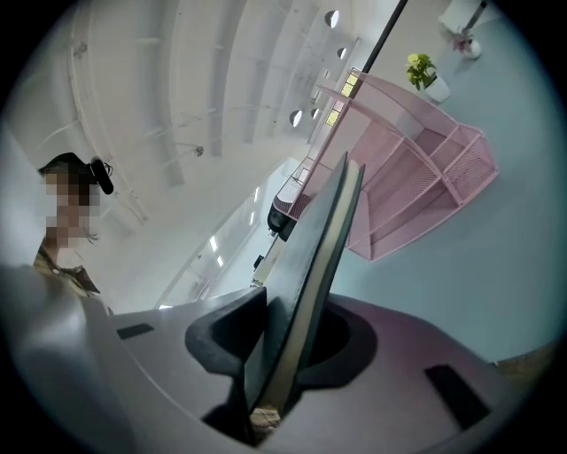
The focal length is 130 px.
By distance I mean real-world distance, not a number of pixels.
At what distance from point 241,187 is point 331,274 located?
11.820 ft

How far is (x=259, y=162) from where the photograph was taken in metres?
4.061

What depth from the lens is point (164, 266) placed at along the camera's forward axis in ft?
5.890

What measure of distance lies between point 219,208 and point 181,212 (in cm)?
79.9

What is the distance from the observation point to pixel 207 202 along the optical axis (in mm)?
2707

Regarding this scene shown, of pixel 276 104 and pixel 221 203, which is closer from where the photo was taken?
pixel 221 203

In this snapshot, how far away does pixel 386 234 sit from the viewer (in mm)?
284

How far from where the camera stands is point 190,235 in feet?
7.312

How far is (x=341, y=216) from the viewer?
0.259 feet

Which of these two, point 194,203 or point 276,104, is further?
point 276,104

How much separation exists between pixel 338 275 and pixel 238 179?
11.778 ft

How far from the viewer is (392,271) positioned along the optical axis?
22.3 centimetres

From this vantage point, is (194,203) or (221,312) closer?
(221,312)

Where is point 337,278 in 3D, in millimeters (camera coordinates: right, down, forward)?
(174, 177, 406)

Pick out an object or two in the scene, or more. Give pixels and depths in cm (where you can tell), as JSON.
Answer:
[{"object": "organizer", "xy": [416, 186]}, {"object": "notebook", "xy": [323, 248], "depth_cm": 7.6}]

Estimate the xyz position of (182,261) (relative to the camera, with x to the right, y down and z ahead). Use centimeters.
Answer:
(-173.3, 62.1, 194.8)

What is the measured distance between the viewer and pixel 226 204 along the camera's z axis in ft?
9.539

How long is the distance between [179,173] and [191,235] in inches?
53.12
